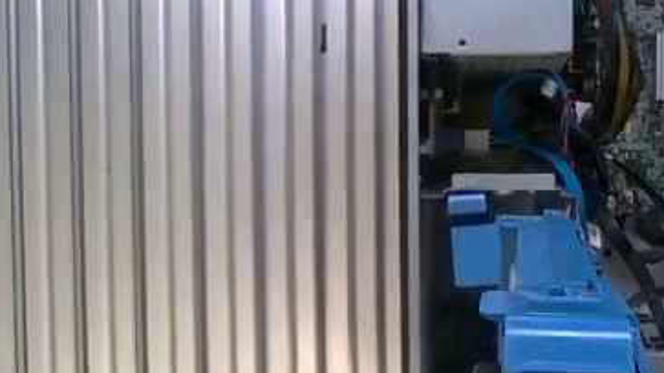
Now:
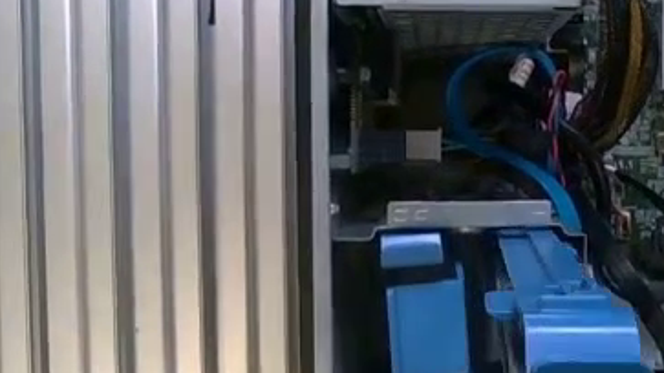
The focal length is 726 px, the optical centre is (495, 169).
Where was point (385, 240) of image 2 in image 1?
[450, 197]
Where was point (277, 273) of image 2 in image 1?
[369, 236]
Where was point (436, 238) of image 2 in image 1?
[482, 197]
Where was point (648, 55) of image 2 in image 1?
[634, 78]
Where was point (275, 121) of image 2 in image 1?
[369, 123]
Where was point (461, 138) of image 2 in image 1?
[503, 135]
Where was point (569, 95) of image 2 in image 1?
[580, 105]
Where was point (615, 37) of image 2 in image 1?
[610, 65]
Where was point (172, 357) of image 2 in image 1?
[294, 297]
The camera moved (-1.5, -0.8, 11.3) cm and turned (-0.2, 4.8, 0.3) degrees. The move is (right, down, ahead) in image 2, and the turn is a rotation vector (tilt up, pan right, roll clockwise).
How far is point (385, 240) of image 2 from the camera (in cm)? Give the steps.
Match in image 1: (450, 197)
Lens distortion: small
Corrected for the turn = (450, 197) rotated by (0.2, -4.8, -0.3) degrees = (389, 195)
Shift in y = 195 - 240 = -45 px
Pixels from centre = 195 - 169 = 26 px
Depth = (focal length * move down - pixels from centre * move ahead) / shift = (726 * (-0.8) - 26 * 11.3) / (-45) = (-580.8 - 293.8) / (-45) = -874.6 / (-45) = 19.4 cm
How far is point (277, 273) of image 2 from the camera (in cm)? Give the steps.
Match in image 1: (369, 236)
Lens distortion: small
Corrected for the turn = (369, 236) rotated by (0.2, -4.8, -0.3) degrees = (306, 235)
Shift in y = 235 - 273 = -38 px
Pixels from centre = 235 - 169 = 66 px
Depth = (focal length * move down - pixels from centre * move ahead) / shift = (726 * (-0.8) - 66 * 11.3) / (-38) = (-580.8 - 745.8) / (-38) = -1326.6 / (-38) = 34.9 cm
